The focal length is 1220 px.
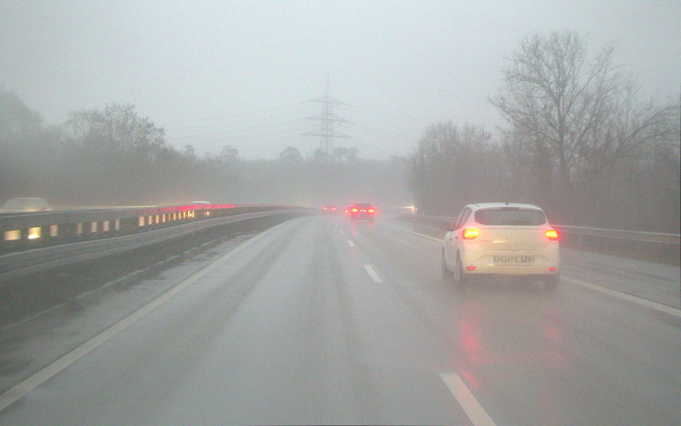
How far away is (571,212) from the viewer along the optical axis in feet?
63.3

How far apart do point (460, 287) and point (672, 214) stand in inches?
1225

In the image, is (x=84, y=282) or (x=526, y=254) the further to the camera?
(x=526, y=254)

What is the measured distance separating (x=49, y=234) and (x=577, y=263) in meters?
8.22

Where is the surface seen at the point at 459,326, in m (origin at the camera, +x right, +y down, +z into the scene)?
(1.91, 1.84, 19.20)

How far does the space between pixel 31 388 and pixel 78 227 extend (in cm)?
1247

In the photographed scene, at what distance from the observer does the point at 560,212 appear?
1938 cm

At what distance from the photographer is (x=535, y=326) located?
1927 centimetres

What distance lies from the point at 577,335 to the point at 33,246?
27.7 feet

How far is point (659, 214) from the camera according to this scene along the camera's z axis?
160 ft

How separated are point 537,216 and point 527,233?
1.04 feet

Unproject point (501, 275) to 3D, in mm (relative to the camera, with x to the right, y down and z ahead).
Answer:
(2601, 1054, 19360)

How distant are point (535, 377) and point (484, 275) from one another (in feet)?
5.88

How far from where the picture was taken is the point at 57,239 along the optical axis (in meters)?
17.9

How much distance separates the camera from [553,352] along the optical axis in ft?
63.0

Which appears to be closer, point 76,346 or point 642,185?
point 76,346

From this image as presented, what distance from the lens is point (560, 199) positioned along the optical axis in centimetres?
1925

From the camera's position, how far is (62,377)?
10.1 m

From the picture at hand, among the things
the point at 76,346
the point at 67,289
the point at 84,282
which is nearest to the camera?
the point at 76,346

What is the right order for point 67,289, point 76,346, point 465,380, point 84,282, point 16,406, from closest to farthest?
point 16,406, point 465,380, point 76,346, point 67,289, point 84,282

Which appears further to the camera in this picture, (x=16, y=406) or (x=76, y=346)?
(x=76, y=346)

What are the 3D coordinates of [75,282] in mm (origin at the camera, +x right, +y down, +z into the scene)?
(-3832, 1067, 17738)

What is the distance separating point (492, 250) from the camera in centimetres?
1941
